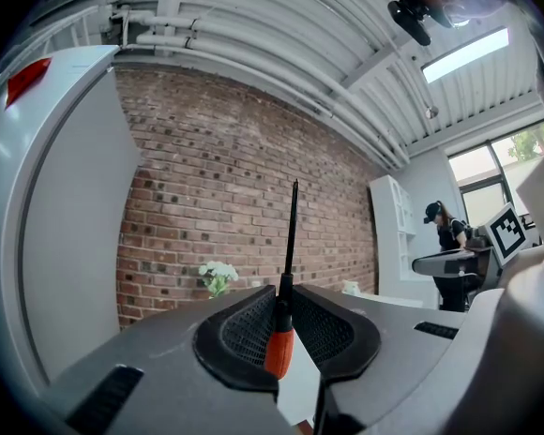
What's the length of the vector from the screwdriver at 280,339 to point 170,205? 76.9 centimeters
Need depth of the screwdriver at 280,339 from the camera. 9.4 centimeters
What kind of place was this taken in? An indoor room with a brick wall
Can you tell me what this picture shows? A gripper holds a screwdriver with an orange and black handle upright, its dark shaft pointing toward the ceiling.
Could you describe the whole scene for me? A tool with an orange and black handle is held between two black gripper fingers in a room with a brick wall and a white ceiling lined with pipes. White flowers stand near the wall, and a white shelf unit is farther back. On the right, a person in a dark cap and dark clothes is near a large window, with a black-and-white square marker in front of them.
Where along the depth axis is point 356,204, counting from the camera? 134.9 centimeters
